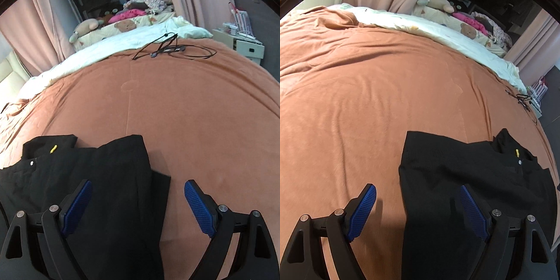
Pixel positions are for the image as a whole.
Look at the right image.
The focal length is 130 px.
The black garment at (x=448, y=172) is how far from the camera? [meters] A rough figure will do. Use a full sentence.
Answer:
The distance from the camera to the black garment at (x=448, y=172) is 0.17 m.
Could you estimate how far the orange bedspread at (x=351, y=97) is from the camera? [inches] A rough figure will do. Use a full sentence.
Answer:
Measured from the camera, the orange bedspread at (x=351, y=97) is 8 in away.
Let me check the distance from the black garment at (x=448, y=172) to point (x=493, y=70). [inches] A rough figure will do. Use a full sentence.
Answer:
From the black garment at (x=448, y=172) to point (x=493, y=70) it is 31 in.
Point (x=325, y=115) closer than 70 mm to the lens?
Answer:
no
